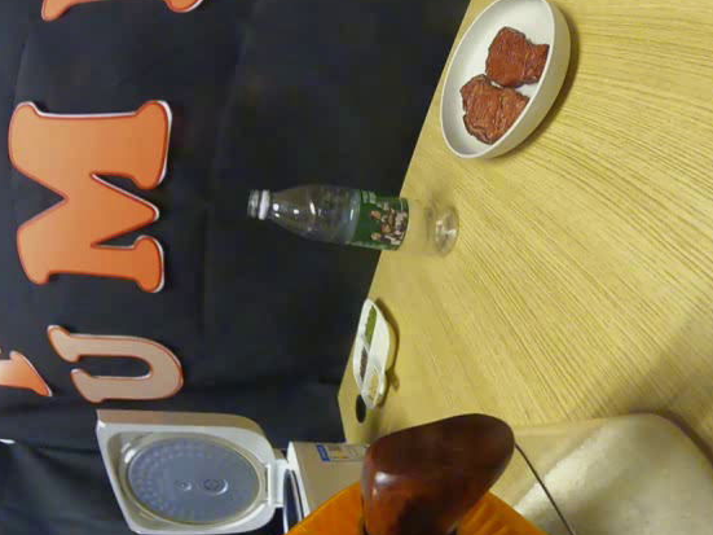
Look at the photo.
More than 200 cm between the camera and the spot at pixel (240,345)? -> No
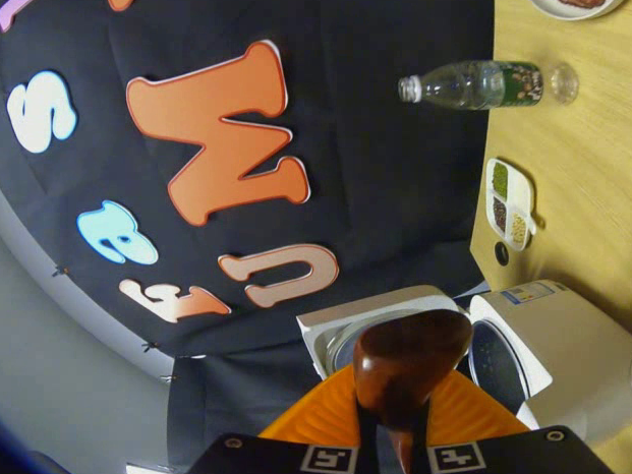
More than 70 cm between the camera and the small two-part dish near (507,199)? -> No
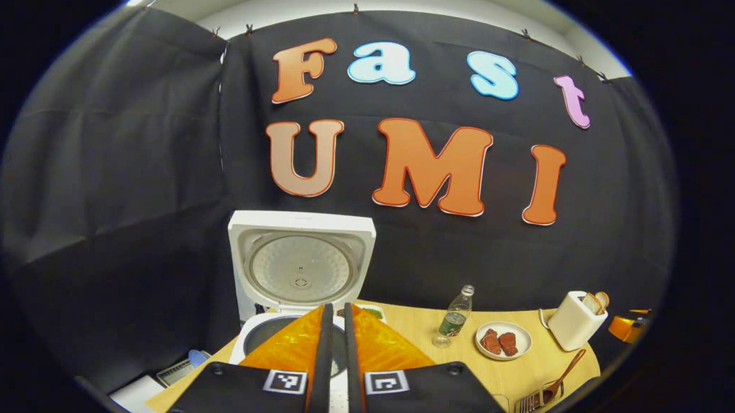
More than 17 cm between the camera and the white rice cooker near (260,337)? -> Yes
